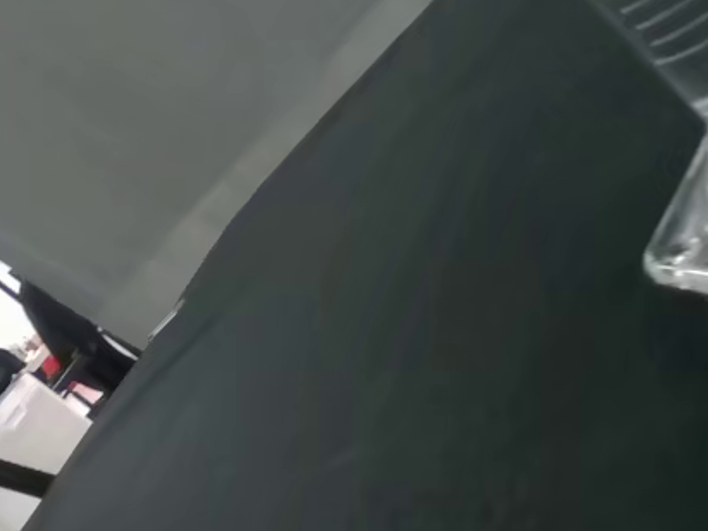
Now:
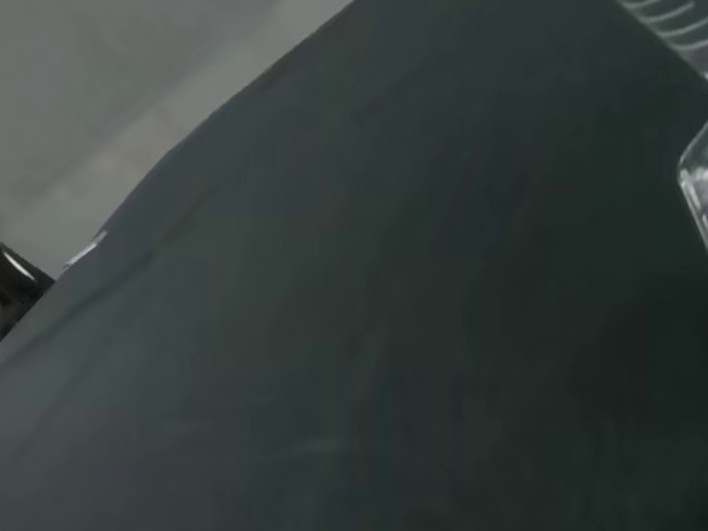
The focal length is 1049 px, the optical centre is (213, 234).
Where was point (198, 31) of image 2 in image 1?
[262, 96]
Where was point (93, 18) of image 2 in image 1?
[159, 98]
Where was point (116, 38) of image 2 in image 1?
[183, 115]
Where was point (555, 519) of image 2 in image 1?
[535, 480]
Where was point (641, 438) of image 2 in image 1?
[604, 395]
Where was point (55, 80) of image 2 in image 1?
[131, 163]
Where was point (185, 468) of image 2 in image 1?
[245, 498]
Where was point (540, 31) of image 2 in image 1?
[543, 44]
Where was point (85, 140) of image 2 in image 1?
[167, 217]
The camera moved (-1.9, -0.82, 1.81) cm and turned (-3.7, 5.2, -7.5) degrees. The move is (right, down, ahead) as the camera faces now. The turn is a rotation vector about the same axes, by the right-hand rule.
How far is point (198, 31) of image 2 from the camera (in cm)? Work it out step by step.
In image 1: (262, 96)
Lens distortion: small
With the camera's turn undone = (262, 96) rotated by (3.7, -5.2, 7.5) degrees = (189, 28)
Disparity in x = 189 - 198 = -9 px, too small to triangulate
Depth by eye ≈ 199.3 cm
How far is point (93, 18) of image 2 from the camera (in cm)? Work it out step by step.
In image 1: (159, 98)
Lens distortion: small
With the camera's turn undone = (159, 98) rotated by (3.7, -5.2, 7.5) degrees = (85, 15)
Disparity in x = 85 - 93 = -8 px, too small to triangulate
Depth by eye ≈ 204.7 cm
